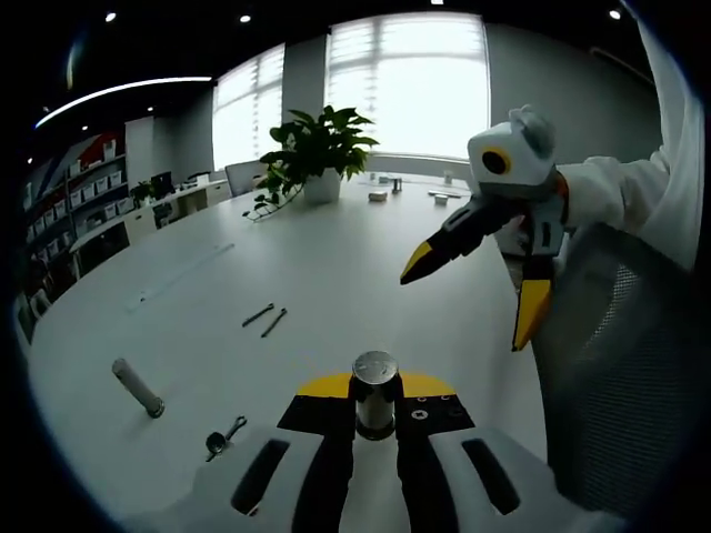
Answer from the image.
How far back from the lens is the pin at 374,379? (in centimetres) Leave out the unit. 9.2
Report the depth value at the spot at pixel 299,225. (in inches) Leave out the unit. 22.5
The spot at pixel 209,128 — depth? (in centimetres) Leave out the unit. 283.2
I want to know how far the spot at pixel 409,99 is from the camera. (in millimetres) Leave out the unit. 1864
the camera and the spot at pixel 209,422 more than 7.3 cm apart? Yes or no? yes
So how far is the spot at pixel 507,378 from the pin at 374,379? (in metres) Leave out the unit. 0.170
